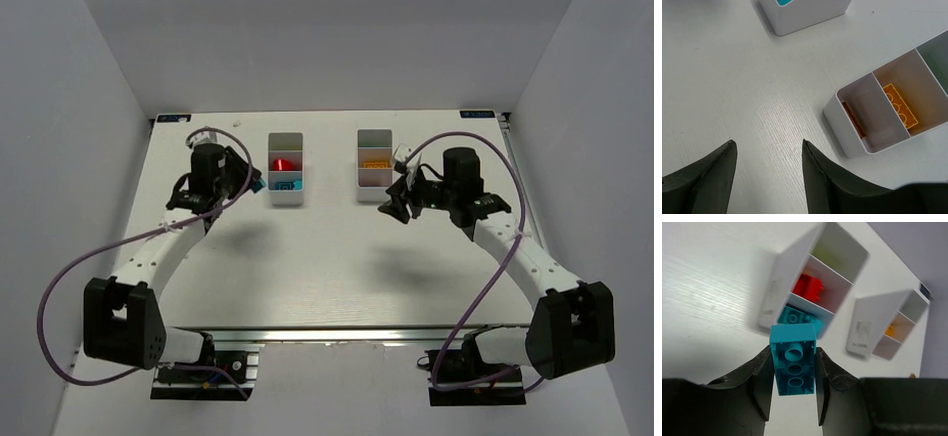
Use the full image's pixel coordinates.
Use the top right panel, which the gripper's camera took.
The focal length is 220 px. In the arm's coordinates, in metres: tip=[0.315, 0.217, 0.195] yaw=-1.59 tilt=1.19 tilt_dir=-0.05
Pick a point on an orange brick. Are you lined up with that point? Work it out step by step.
Orange brick: pixel (900, 105)
Spot straight below the gripper: (764, 169)
Offset right in the picture ≈ 0.180 m
Offset up in the picture ≈ 0.082 m
Picture right, in the arm's axes = (cos(yaw), sin(yaw)) = (cos(-1.59), sin(-1.59)) = (-0.019, -1.000)
Picture up, in the arm's axes = (-sin(yaw), cos(yaw)) = (1.000, -0.019)
Move = offset right × picture right + offset up × picture up = 0.180 × (-0.019, -1.000) + 0.082 × (1.000, -0.019) = (0.079, -0.182) m
Goal = tip + move = (0.315, 0.217) + (0.079, -0.182) = (0.394, 0.035) m
Length of the move = √(0.079² + (-0.182)²) = 0.198 m
Lined up (within 0.02 m)? 0.198 ≥ 0.02, so no
